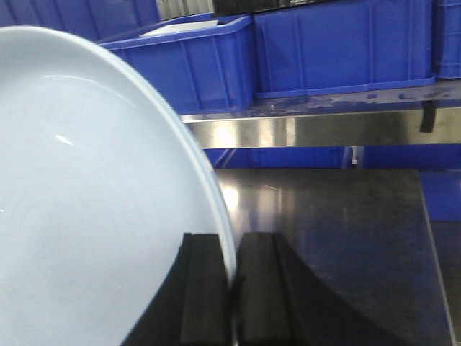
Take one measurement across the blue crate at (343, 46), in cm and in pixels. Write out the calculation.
Actual size ≈ 31.3 cm
Opposite edges: (258, 52), (430, 41)
Size in the image = √((430 - 258)² + (52 - 41)²) = 172 px
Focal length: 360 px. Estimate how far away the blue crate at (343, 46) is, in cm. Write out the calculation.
Distance from the camera = focal length · actual size / size in the image = 360 · 31.3 / 172 = 65.5 cm
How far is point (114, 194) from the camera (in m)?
0.141
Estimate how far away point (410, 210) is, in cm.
51.9
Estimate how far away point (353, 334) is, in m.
0.066
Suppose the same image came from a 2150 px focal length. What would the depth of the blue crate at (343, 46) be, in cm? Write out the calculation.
Distance from the camera = focal length · actual size / size in the image = 2150 · 31.3 / 172 = 391.2 cm
